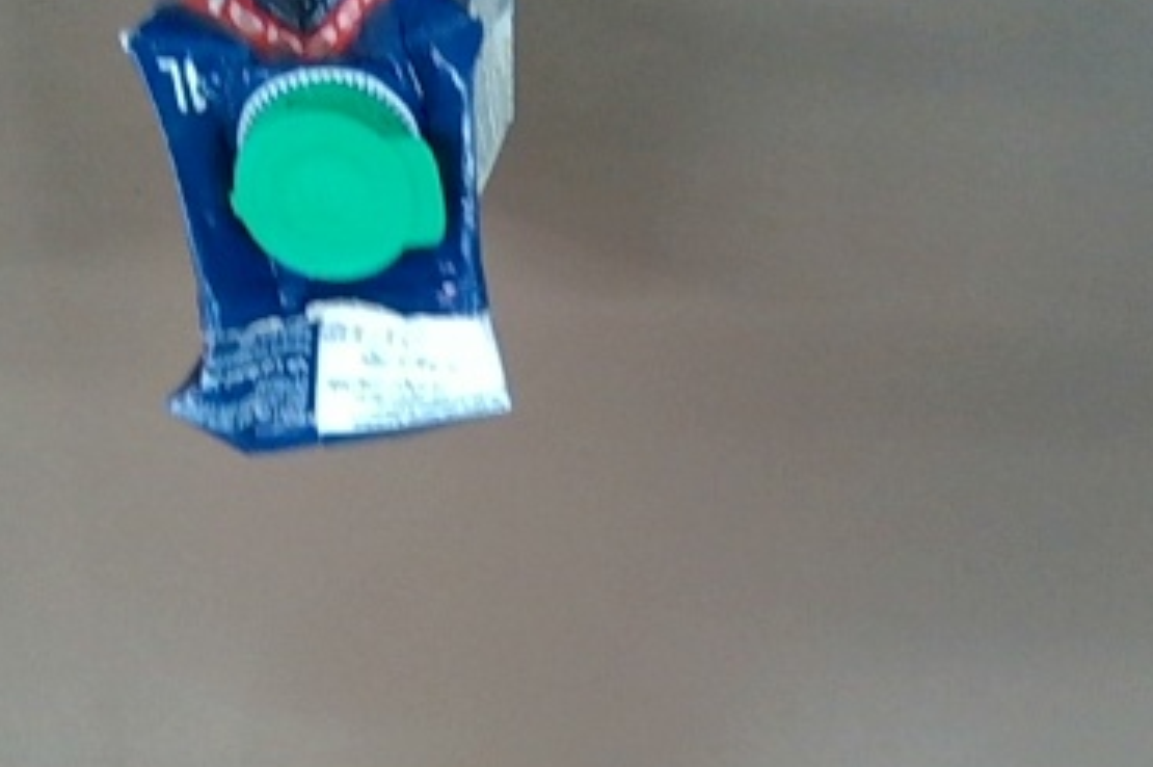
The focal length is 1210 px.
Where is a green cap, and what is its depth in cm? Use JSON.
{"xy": [334, 197], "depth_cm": 19.6}
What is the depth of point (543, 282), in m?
0.413
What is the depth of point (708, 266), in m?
0.409
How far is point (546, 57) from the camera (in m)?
0.371
